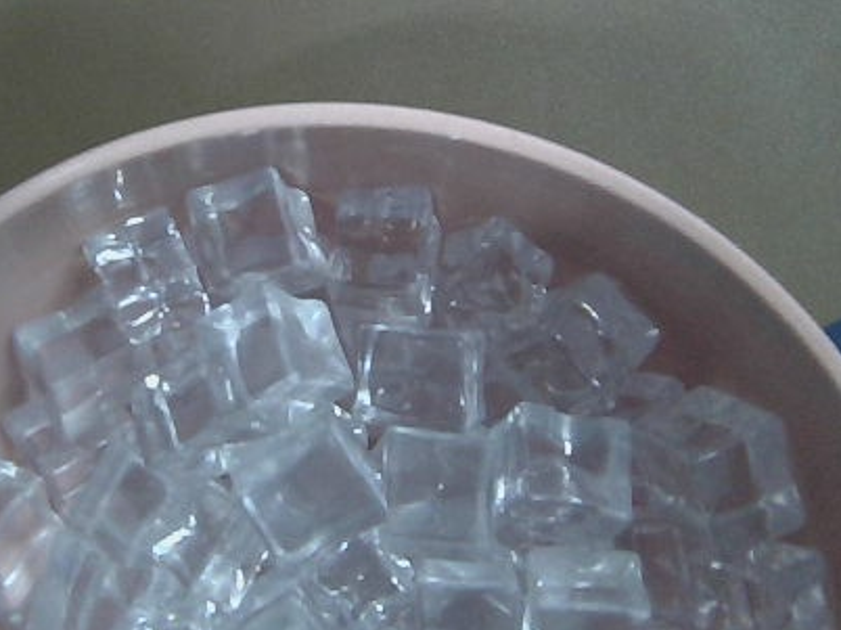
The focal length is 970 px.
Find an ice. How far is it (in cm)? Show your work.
Pixel: (561, 465)
Opposite edges: (492, 475), (628, 475)
Size in pixels = 628 − 492 = 136 px
Physical size ≈ 2.7 cm
Depth = focal length × physical size / size in pixels = 970 × 2.7 / 136 = 19.3 cm
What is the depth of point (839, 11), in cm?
24.2
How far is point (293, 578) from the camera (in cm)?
19.5
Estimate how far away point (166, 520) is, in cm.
19.7
